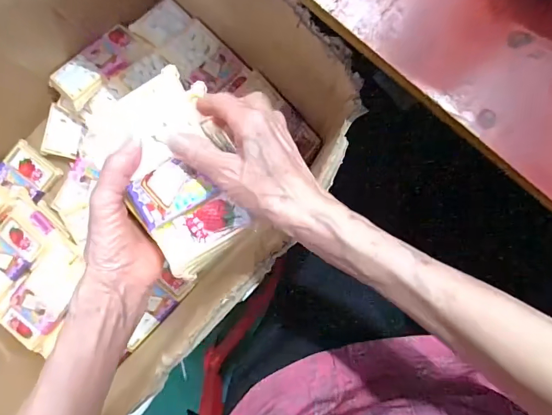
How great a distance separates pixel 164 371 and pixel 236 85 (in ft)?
1.250

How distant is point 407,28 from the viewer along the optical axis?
39.5 cm

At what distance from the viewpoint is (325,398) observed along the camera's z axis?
35.8 centimetres

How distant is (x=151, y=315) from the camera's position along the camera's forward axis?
0.587 metres

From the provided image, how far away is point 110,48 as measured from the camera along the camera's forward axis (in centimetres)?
57.8

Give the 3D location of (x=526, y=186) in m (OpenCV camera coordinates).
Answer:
(0.166, -0.014, 0.269)

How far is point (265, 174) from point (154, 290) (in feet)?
1.315

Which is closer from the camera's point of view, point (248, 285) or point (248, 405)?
point (248, 285)

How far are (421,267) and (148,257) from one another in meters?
0.196

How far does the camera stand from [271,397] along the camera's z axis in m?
0.369

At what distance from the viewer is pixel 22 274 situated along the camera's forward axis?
23.25 inches

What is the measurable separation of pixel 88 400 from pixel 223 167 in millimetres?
187

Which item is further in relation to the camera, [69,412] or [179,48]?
[179,48]

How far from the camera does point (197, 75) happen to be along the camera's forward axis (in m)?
0.554

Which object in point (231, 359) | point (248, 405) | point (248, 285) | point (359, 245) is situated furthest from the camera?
point (231, 359)

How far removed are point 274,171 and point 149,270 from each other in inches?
5.37

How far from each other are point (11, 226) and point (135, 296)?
0.409 meters

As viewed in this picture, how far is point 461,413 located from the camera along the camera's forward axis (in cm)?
33.2

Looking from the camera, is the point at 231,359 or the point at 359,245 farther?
the point at 231,359

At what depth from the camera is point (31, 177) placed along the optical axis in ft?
2.048

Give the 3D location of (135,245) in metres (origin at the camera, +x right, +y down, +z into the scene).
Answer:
(-0.104, 0.028, 0.302)

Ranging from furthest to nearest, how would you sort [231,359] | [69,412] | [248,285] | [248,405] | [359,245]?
[231,359]
[248,405]
[248,285]
[69,412]
[359,245]

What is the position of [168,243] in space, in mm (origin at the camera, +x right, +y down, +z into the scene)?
(-80, 26, 304)
